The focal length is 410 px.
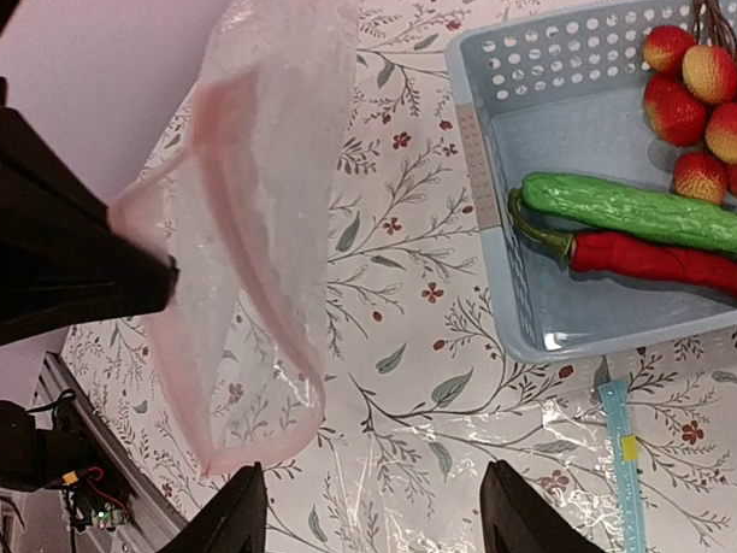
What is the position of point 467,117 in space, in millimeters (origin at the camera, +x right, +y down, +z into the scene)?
(54, -86, 206)

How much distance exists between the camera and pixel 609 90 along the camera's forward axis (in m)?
0.255

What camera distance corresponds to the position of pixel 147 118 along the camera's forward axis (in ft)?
1.777

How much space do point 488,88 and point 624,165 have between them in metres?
0.110

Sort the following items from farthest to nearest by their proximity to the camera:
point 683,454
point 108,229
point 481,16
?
1. point 481,16
2. point 683,454
3. point 108,229

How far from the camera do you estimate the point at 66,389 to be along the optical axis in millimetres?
424

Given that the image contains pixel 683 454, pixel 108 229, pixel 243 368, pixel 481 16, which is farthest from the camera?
pixel 481 16

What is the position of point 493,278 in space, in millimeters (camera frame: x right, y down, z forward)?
(54, 1, 174)

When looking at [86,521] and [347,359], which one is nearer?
[347,359]

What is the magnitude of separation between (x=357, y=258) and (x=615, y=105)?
0.233 m

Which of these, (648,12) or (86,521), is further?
(86,521)

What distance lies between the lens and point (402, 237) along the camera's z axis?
298 millimetres

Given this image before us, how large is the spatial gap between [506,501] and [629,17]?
28.7 centimetres

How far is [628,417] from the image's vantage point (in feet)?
0.635

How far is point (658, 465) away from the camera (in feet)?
0.583

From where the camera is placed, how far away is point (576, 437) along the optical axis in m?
0.205

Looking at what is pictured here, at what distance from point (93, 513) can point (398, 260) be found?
437mm

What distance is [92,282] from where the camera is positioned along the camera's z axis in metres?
0.105

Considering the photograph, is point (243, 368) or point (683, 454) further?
point (243, 368)

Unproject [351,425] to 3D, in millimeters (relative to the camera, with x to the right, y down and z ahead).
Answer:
(-12, 101, 266)

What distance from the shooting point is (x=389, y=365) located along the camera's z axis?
0.270m

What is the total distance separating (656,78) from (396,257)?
23.1cm

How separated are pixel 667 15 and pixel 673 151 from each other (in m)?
0.097
